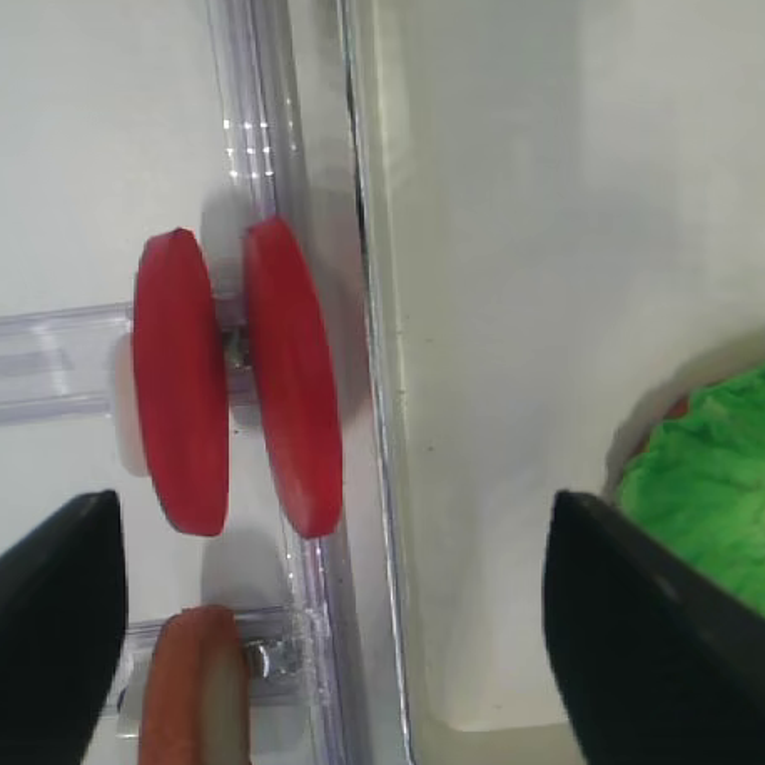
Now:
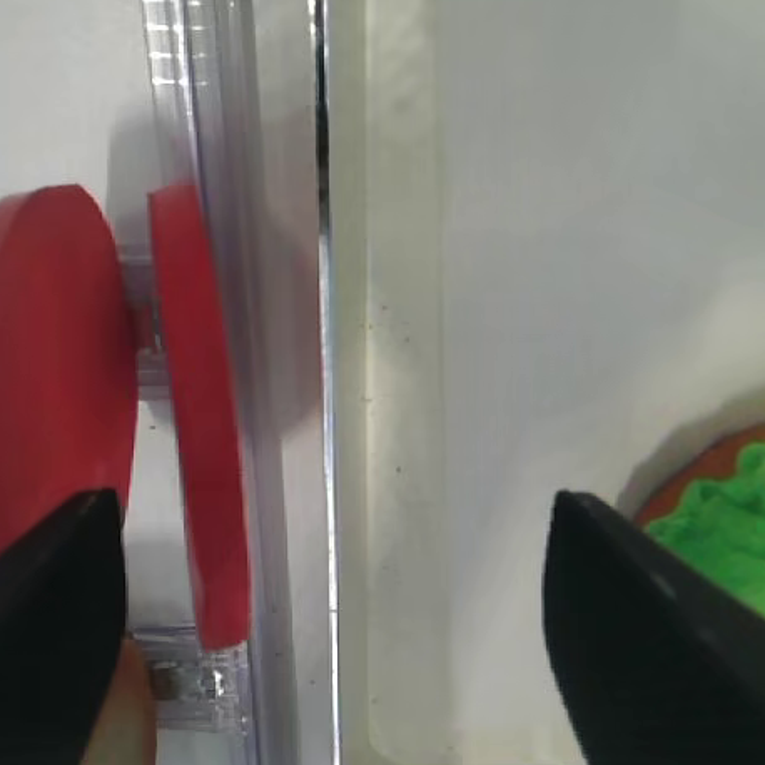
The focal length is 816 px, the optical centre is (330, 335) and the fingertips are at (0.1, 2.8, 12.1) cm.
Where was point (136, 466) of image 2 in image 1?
[230, 464]
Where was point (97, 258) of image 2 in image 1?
[203, 292]
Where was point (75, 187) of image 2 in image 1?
[192, 234]
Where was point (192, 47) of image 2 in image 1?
[261, 143]
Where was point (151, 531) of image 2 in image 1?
[238, 523]
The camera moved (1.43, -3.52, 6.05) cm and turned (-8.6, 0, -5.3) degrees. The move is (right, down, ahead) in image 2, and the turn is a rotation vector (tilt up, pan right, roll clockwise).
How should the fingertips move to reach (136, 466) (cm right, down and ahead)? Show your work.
In image 1: (230, 464)
Lens distortion: small
Without the rotation = (230, 464) rotated by (8.6, 0, 5.3) degrees = (225, 331)
Shift in y = 331 - 466 = -135 px
Pixels from centre = 331 - 335 = -4 px
Depth = (focal length · move down - pixels from centre · move ahead) / shift = (816 · (-3.52) - (-4) · 6.05) / (-135) = (-2872.32 - (-24.2)) / (-135) = -2848.12 / (-135) = 21.1 cm
Right of the camera = (x - centre x) · depth / focal length = (136 - 330) · 21.1 / 816 = -5.0 cm
Down from the camera = (y - centre y) · depth / focal length = (466 - 335) · 21.1 / 816 = 3.4 cm
From the fingertips = (right, down, depth) - fingertips = (-5.0, 3.4, 21.1) - (0.1, 2.8, 12.1) = (-5.1, 0.6, 9.0) cm
Between the fingers? no
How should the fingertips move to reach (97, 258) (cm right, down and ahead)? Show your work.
In image 1: (203, 292)
Lens distortion: small
Without the rotation = (203, 292) rotated by (8.6, 0, 5.3) degrees = (211, 156)
Shift in x = 211 - 97 = 114 px
Pixels from centre = 211 - 330 = -119 px
Depth = (focal length · move right - pixels from centre · move ahead) / shift = (816 · 1.43 - (-119) · 6.05) / 114 = (1166.88 - (-719.95)) / 114 = 1886.83 / 114 = 16.6 cm
Right of the camera = (x - centre x) · depth / focal length = (97 - 330) · 16.6 / 816 = -4.7 cm
Down from the camera = (y - centre y) · depth / focal length = (258 - 335) · 16.6 / 816 = -1.6 cm
From the fingertips = (right, down, depth) - fingertips = (-4.7, -1.6, 16.6) - (0.1, 2.8, 12.1) = (-4.8, -4.4, 4.5) cm
Between the fingers? no
